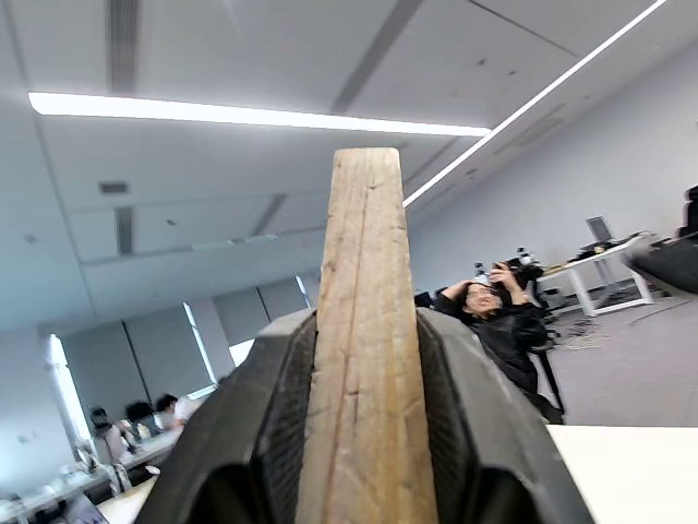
How far does the camera sit from point (338,420)?
A) 0.202 metres B) 0.122 metres C) 0.074 metres
C) 0.074 metres
Order point (445,335) and point (395,212) by distance to the camera: which is closest?
A) point (395,212) B) point (445,335)
B) point (445,335)
Estimate the distance that separates point (390,152) and point (339,491).
A) 0.122 metres B) 0.255 metres C) 0.176 metres
A) 0.122 metres
How far is point (445,335) from point (338,420)?
A) 0.016 metres B) 0.030 metres
B) 0.030 metres
Which one's further back, point (339,491) or point (390,152)?
A) point (339,491) B) point (390,152)
B) point (390,152)
